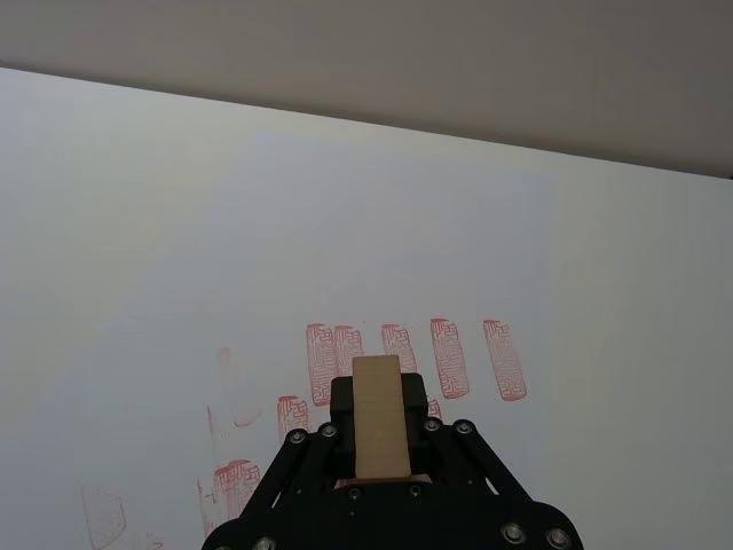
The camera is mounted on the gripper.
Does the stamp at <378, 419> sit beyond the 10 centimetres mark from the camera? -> yes
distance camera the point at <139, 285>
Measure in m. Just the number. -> 0.240
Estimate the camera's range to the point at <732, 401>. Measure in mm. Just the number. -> 195
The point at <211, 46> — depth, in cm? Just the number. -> 33.6
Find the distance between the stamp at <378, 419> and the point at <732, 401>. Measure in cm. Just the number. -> 16.1
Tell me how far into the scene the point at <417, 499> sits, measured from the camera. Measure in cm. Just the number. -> 11.5
